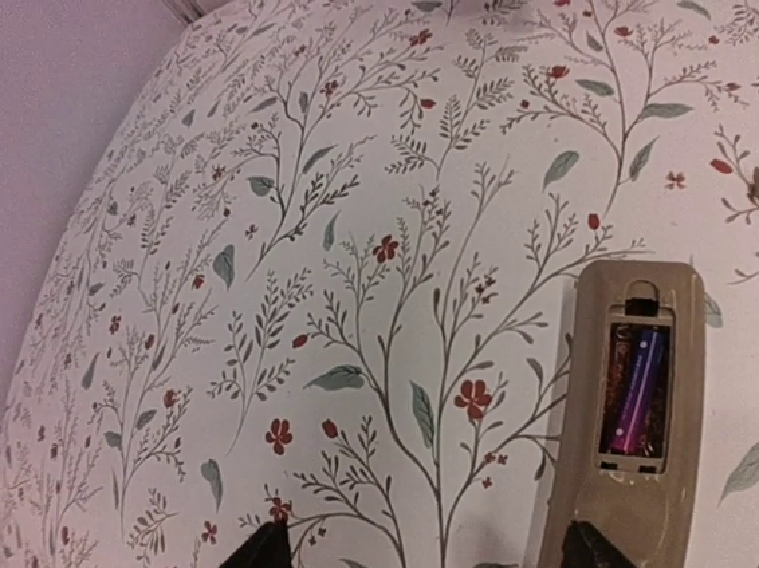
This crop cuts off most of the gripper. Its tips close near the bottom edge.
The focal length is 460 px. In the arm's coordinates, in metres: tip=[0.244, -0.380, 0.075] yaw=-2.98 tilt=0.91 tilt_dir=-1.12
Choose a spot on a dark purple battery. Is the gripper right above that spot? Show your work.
Dark purple battery: pixel (626, 441)
Spot straight below the gripper: (496, 528)
Error right in the image ≈ 0.049 m
Error up in the image ≈ 0.026 m
Image right, in the arm's axes = (cos(yaw), sin(yaw)) = (cos(-2.98), sin(-2.98)) = (-0.987, -0.161)
Image up, in the arm's axes = (-sin(yaw), cos(yaw)) = (0.161, -0.987)
Move = error right × image right + error up × image up = 0.049 × (-0.987, -0.161) + 0.026 × (0.161, -0.987) = (-0.044, -0.034) m
Goal = tip + move = (0.244, -0.380) + (-0.044, -0.034) = (0.200, -0.414) m
Length of the move = √((-0.044)² + (-0.034)²) = 0.056 m
Lined up (within 0.02 m)? 0.056 ≥ 0.02, so no
